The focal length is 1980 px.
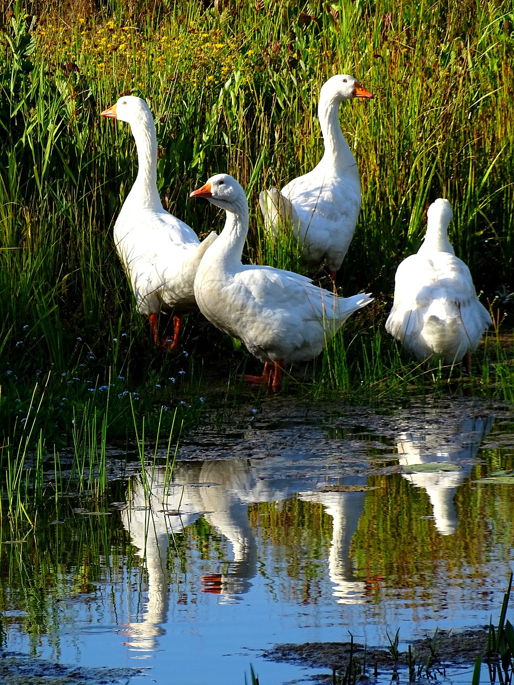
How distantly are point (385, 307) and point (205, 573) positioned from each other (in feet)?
27.8

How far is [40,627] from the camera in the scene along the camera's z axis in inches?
223

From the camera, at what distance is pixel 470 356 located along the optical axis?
12578 mm

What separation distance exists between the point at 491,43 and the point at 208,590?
1257cm

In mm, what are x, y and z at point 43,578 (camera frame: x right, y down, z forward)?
(-690, 762, 6410)

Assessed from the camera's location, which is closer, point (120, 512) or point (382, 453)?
point (120, 512)

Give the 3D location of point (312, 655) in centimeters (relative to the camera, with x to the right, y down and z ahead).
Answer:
(15, 82, 523)

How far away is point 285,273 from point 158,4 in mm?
13416

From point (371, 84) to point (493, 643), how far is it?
1150 centimetres

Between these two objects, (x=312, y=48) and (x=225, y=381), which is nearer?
(x=225, y=381)

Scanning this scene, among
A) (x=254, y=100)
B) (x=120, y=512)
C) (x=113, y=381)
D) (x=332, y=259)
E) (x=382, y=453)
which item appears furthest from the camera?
(x=254, y=100)

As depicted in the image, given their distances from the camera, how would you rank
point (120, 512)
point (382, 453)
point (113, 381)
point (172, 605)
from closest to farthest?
point (172, 605) → point (120, 512) → point (382, 453) → point (113, 381)

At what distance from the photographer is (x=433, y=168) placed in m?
15.1

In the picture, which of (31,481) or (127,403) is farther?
(127,403)

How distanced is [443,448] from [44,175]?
595 centimetres

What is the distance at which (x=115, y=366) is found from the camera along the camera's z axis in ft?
37.4

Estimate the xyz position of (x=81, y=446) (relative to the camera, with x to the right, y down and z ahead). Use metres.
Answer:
(-0.85, 0.50, 9.59)

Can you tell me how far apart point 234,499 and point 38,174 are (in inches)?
276

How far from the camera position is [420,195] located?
49.6ft

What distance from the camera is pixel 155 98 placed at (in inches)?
662

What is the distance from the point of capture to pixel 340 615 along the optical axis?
573 cm

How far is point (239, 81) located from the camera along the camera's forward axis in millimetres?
15906

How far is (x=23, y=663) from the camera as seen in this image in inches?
205
